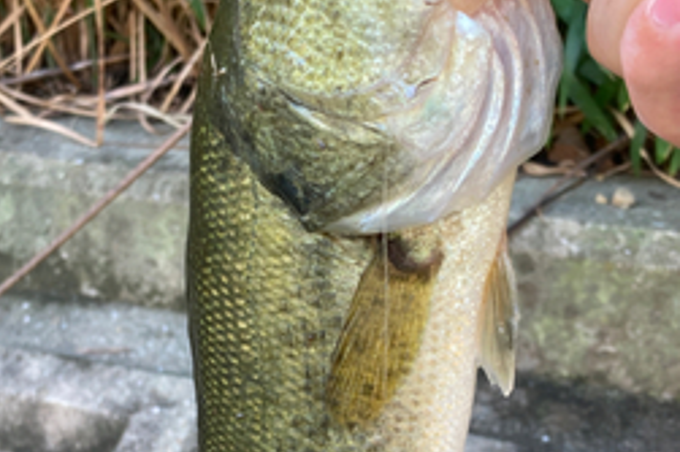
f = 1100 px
Need the camera-distance difference: pixel x=602, y=358 minus pixel x=478, y=12.
by 0.170 metres

is pixel x=559, y=301 more distant from the lens than the pectoral fin seen at x=380, y=331
Yes or no?
Yes.

camera to pixel x=218, y=182 distance pls
The depth is 0.225 metres.

Checking: how far is the pectoral fin seen at x=380, y=331 from pixel x=602, y=358?
That's roughly 0.172 metres.

